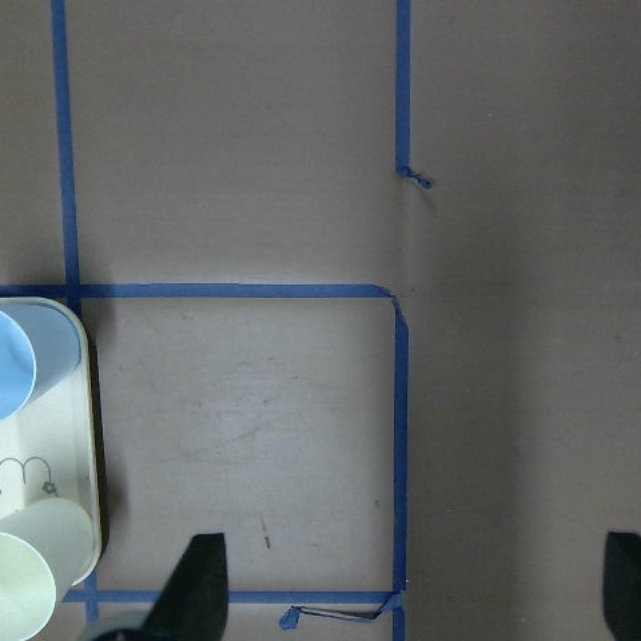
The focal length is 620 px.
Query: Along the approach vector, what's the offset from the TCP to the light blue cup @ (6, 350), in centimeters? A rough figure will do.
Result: 29
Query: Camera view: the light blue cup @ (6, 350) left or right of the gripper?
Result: left
